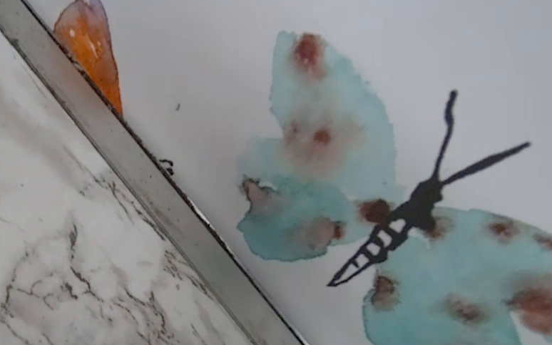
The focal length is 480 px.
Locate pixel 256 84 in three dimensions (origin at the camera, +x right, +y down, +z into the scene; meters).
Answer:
(-0.010, -0.034, 0.213)

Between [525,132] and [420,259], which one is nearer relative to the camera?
[525,132]

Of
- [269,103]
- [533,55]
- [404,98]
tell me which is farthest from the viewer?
[269,103]

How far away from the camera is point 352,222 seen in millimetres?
211

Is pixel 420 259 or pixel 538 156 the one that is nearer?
pixel 538 156

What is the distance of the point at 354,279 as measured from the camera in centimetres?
21.2

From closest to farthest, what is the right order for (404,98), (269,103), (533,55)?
1. (533,55)
2. (404,98)
3. (269,103)

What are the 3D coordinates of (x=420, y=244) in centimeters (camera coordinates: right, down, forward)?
(5.1, 2.7, 20.5)

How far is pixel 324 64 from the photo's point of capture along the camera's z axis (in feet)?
0.66

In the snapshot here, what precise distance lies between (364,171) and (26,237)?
13.3 cm

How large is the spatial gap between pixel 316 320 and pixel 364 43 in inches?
4.10

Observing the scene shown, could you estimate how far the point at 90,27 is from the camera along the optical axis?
0.23 metres

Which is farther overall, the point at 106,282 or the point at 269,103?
the point at 269,103

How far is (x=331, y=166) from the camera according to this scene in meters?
0.21

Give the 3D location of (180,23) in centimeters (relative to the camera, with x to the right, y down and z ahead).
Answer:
(-4.3, -6.1, 21.7)

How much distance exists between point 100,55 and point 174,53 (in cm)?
4.2

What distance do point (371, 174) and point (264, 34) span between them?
66 millimetres

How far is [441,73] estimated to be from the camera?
18.4cm

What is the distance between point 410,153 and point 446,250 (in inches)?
1.43

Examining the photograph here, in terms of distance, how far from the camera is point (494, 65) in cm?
17.6

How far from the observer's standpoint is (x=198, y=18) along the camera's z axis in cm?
21.5

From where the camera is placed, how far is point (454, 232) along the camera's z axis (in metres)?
0.20
